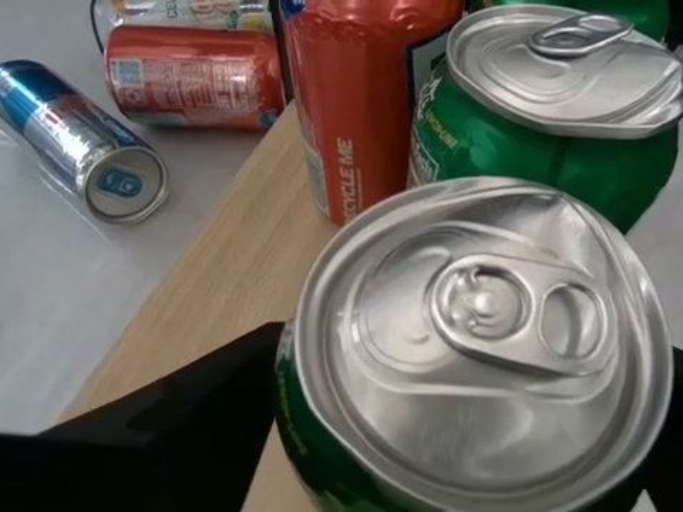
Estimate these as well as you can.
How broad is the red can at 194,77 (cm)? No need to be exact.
Maybe 6 cm.
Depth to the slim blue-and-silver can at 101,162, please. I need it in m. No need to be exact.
Depth: 0.25 m.
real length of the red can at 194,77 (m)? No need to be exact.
0.11 m, roughly.
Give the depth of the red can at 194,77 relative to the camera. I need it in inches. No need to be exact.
About 12 in from the camera.
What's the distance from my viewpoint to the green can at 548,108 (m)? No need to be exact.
Around 0.10 m.
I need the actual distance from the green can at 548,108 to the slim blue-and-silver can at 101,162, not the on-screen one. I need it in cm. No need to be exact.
Looks like 25 cm.
